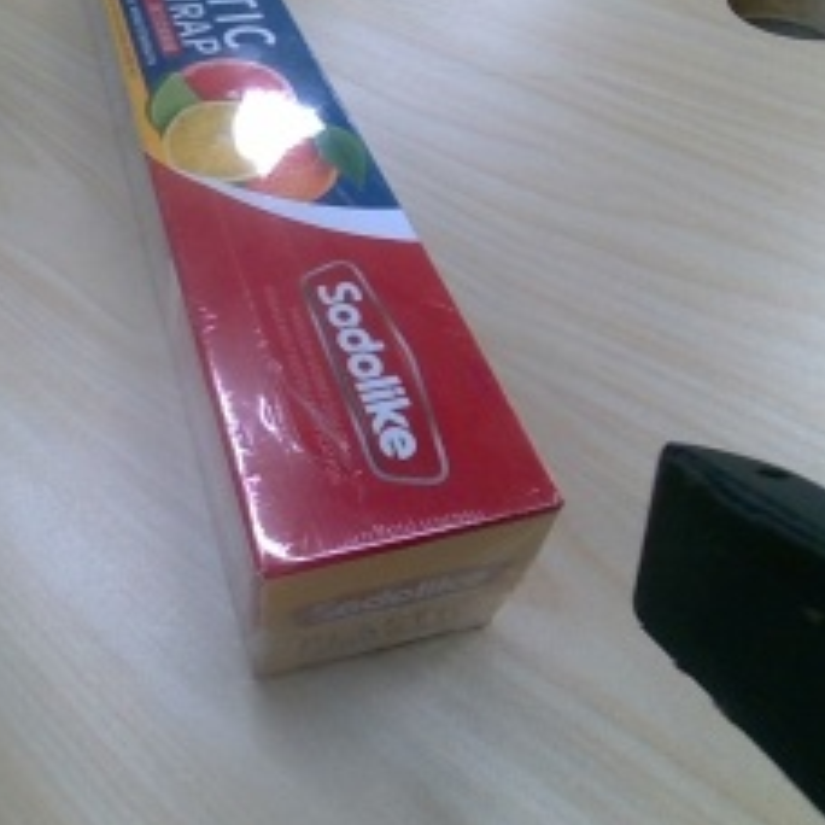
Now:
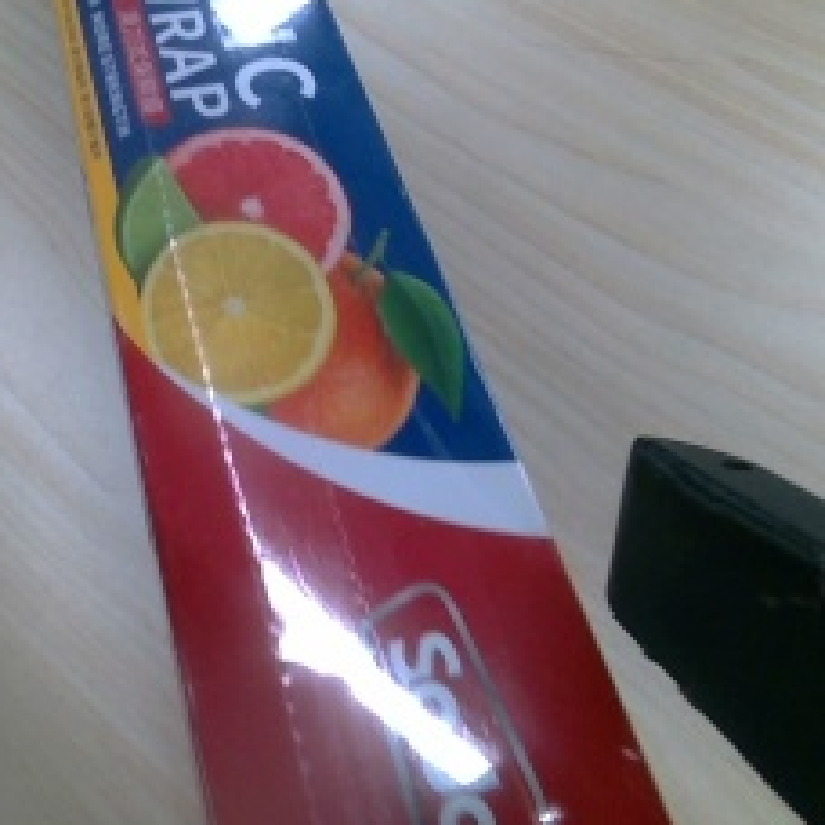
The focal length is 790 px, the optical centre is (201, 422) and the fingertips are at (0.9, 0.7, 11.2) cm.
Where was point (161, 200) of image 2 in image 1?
[175, 92]
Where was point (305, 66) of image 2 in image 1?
[269, 30]
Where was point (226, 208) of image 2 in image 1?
[216, 95]
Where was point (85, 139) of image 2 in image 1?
[125, 69]
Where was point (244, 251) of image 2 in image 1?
[227, 114]
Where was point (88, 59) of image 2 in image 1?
[128, 29]
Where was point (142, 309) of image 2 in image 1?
[164, 144]
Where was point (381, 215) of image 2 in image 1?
[317, 99]
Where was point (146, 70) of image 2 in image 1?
[166, 31]
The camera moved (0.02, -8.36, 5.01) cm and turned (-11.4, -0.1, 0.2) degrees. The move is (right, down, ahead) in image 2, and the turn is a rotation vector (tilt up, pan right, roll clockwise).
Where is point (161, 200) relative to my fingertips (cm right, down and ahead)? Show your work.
Match in image 1: (175, 92)
Lens distortion: small
Without the rotation = (175, 92) rotated by (11.4, 0.1, -0.2) degrees = (172, -112)
Parallax in y = -112 - 200 = -312 px
Pixels from centre = -112 - 422 = -534 px
Depth = (focal length · move down - pixels from centre · move ahead) / parallax = (790 · (-8.36) - (-534) · 5.01) / (-312) = (-6604.4 - (-2675.34)) / (-312) = -3929.06 / (-312) = 12.6 cm
Right of the camera = (x - centre x) · depth / focal length = (161 - 201) · 12.6 / 790 = -0.6 cm
Down from the camera = (y - centre y) · depth / focal length = (200 - 422) · 12.6 / 790 = -3.5 cm
From the fingertips = (right, down, depth) - fingertips = (-0.6, -3.5, 12.6) - (0.9, 0.7, 11.2) = (-1.5, -4.2, 1.4) cm
Between the fingers? no
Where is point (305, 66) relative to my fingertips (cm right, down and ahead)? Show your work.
Match in image 1: (269, 30)
Lens distortion: small
Without the rotation = (269, 30) rotated by (11.4, 0.1, -0.2) degrees = (278, -191)
Parallax in y = -191 - 66 = -257 px
Pixels from centre = -191 - 422 = -613 px
Depth = (focal length · move down - pixels from centre · move ahead) / parallax = (790 · (-8.36) - (-613) · 5.01) / (-257) = (-6604.4 - (-3071.13)) / (-257) = -3533.27 / (-257) = 13.7 cm
Right of the camera = (x - centre x) · depth / focal length = (305 - 201) · 13.7 / 790 = 1.8 cm
Down from the camera = (y - centre y) · depth / focal length = (66 - 422) · 13.7 / 790 = -6.2 cm
From the fingertips = (right, down, depth) - fingertips = (1.8, -6.2, 13.7) - (0.9, 0.7, 11.2) = (0.9, -6.9, 2.5) cm
Between the fingers? no
